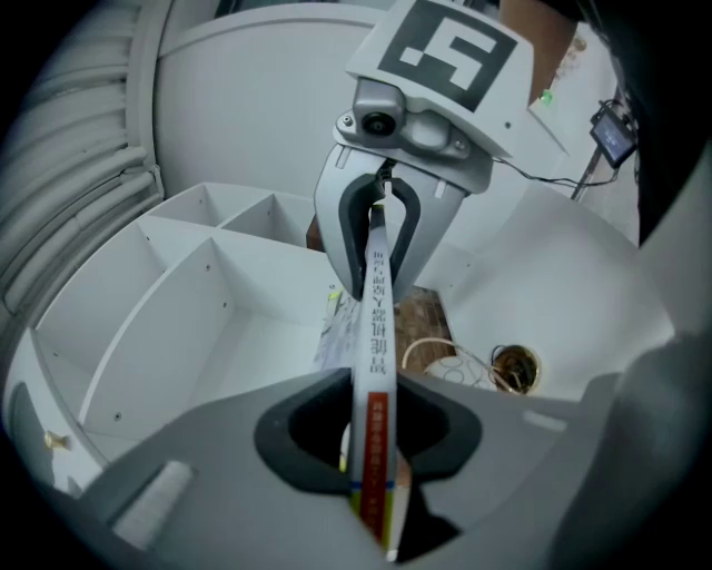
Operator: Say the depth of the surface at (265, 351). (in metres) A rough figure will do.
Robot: 0.38 metres
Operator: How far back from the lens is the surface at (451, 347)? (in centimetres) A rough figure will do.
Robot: 60 centimetres
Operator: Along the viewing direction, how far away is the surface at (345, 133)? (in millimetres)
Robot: 81 millimetres
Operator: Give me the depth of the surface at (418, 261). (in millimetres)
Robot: 111 millimetres
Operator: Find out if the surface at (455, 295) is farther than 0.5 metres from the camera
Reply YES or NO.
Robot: YES
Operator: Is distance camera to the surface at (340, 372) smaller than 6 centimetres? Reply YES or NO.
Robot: NO
